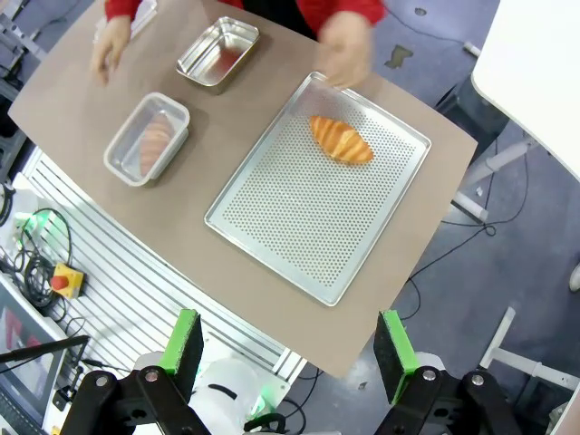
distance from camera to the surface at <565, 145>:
0.66 metres
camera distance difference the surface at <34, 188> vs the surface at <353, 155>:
0.19 metres
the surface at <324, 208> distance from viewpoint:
0.64 metres
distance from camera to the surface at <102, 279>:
0.77 metres
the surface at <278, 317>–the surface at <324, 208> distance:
0.23 metres
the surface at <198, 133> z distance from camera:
0.67 metres
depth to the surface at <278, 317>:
0.61 metres
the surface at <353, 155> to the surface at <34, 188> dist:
0.95 metres
